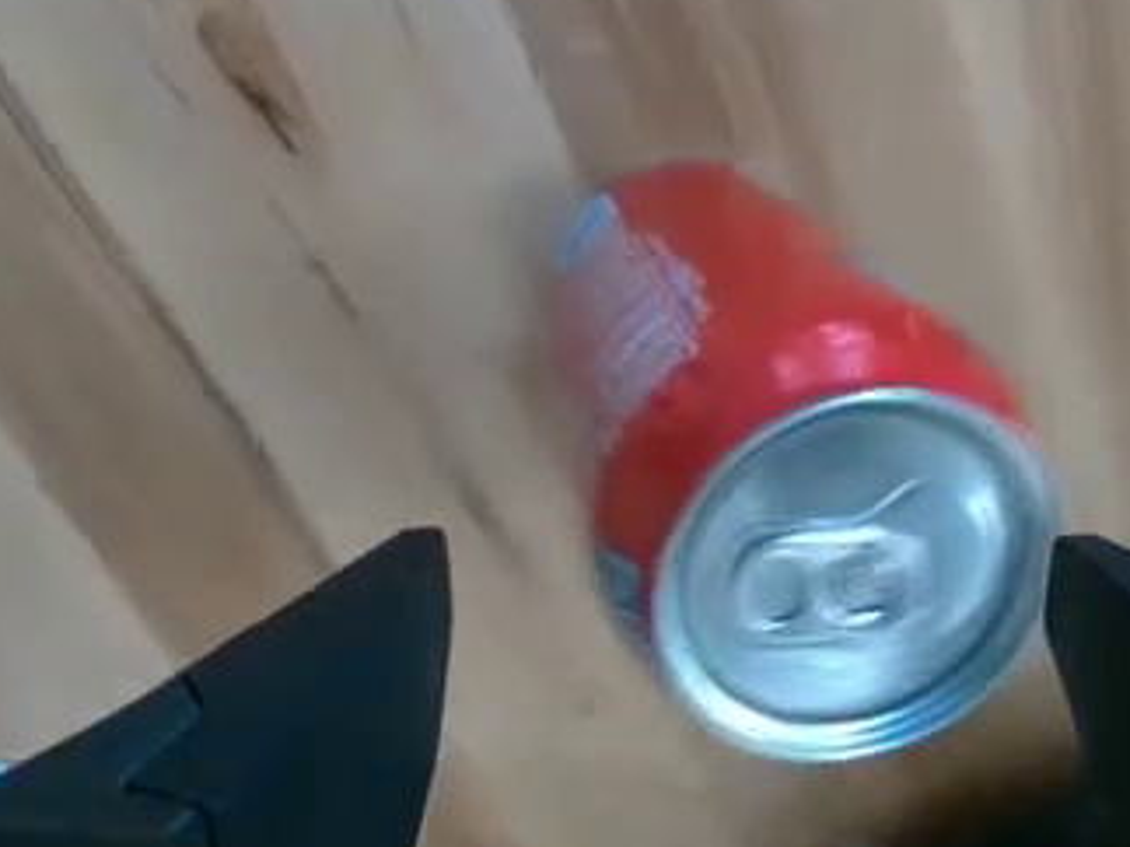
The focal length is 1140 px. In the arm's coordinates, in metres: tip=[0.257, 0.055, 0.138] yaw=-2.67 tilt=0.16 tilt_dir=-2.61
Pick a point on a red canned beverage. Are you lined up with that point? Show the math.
Red canned beverage: pixel (827, 491)
Going straight down, the gripper lands at: (717, 456)
Error right in the picture ≈ 0.015 m
Error up in the picture ≈ -0.006 m
Picture right, in the arm's axes = (cos(yaw), sin(yaw)) = (cos(-2.67), sin(-2.67)) = (-0.891, -0.454)
Picture up, in the arm's axes = (-sin(yaw), cos(yaw)) = (0.454, -0.891)
Move = error right × picture right + error up × picture up = 0.015 × (-0.891, -0.454) + (-0.006) × (0.454, -0.891) = (-0.016, -0.001) m
New position = tip + move = (0.257, 0.055) + (-0.016, -0.001) = (0.241, 0.054) m
Length of the move = √((-0.016)² + (-0.001)²) = 0.016 m
Lined up (within 0.02 m)? 0.016 < 0.02, so yes
